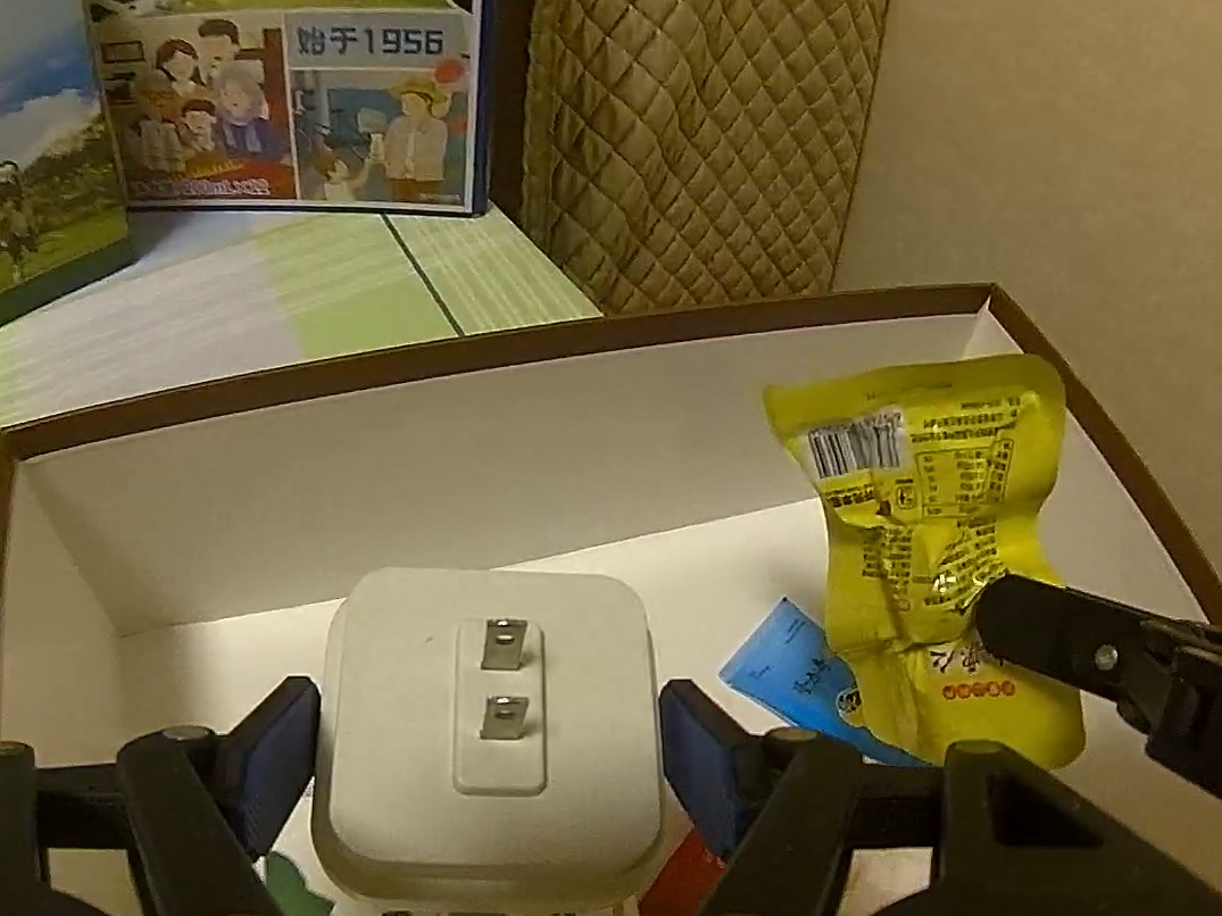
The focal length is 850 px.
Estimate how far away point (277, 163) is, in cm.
44.7
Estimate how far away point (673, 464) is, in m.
0.304
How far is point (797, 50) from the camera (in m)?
0.624
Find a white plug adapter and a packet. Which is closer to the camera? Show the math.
White plug adapter: pixel (492, 722), depth ≈ 12.8 cm
Packet: pixel (928, 466), depth ≈ 18.4 cm
Compare the depths: 12.8 < 18.4
Closer to the camera: white plug adapter
